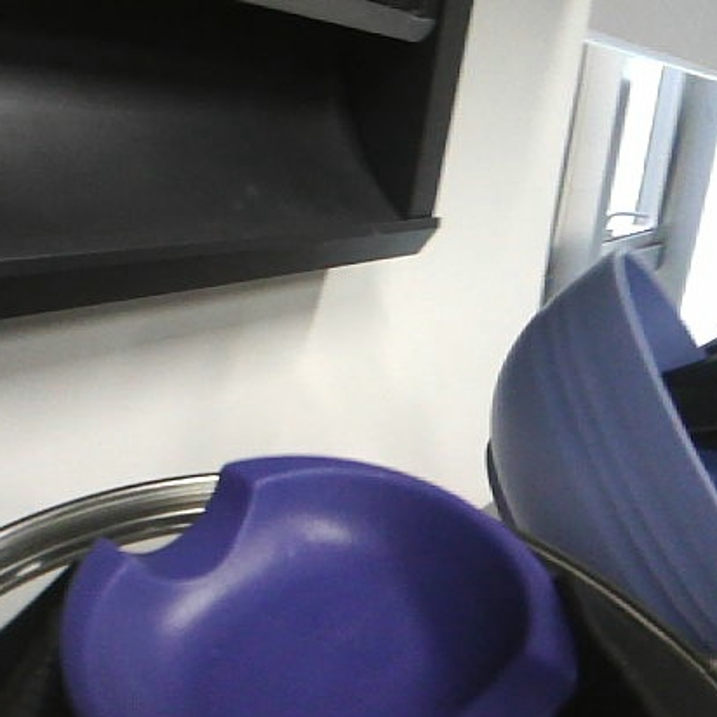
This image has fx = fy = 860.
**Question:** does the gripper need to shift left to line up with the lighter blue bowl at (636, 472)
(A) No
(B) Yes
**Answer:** A

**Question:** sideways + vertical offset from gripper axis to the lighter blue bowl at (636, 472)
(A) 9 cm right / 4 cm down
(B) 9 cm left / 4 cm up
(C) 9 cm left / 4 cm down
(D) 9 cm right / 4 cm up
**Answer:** A

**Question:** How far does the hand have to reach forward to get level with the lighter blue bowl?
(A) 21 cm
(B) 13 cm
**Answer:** B

